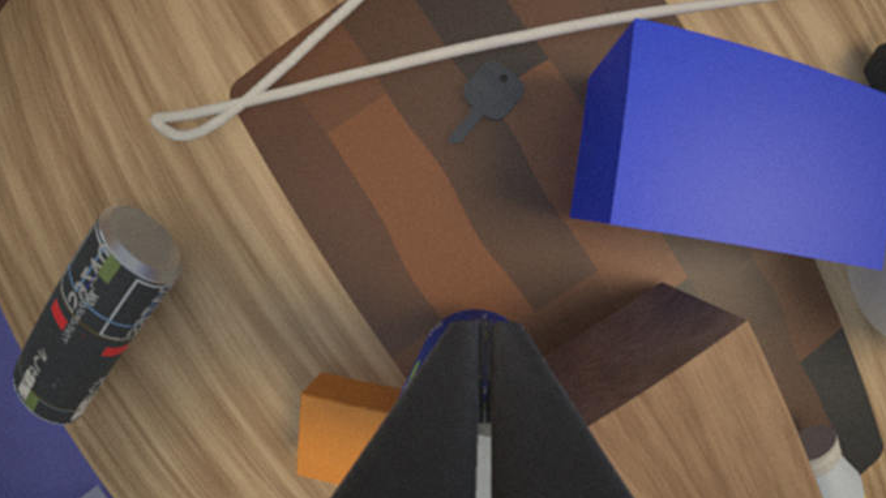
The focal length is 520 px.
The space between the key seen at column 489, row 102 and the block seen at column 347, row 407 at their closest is 12.3 centimeters.
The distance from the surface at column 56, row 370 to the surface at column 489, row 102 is 26.6 centimeters.
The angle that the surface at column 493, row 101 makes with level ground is 0 deg.
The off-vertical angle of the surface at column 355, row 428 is 90 deg.
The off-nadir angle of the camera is 7 deg.
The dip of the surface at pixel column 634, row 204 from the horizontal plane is 0 deg.
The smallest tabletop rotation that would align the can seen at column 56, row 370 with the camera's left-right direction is 44 deg.
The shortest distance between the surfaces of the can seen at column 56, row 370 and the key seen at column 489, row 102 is 15.0 centimeters.
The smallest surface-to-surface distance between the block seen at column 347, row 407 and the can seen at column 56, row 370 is 8.6 centimeters.
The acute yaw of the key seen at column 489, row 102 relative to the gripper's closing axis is 52 deg.
